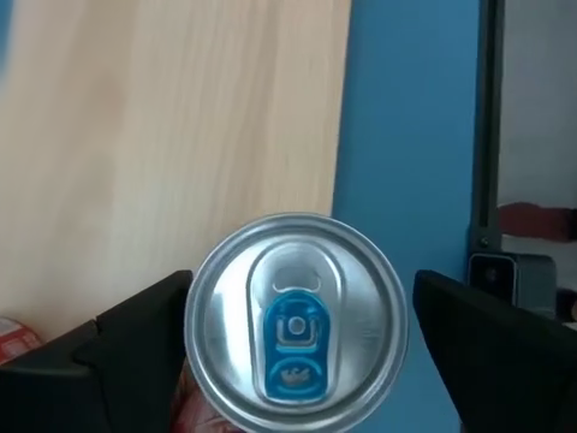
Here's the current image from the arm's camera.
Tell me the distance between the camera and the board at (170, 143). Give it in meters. 0.217 m
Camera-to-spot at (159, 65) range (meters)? 0.218 m
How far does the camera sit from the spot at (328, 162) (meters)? 0.226 m
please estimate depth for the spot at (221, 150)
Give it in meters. 0.220 m
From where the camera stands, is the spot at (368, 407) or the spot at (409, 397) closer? the spot at (368, 407)
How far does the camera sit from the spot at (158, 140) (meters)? 0.216 m
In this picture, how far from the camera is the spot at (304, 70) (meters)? 0.228 m
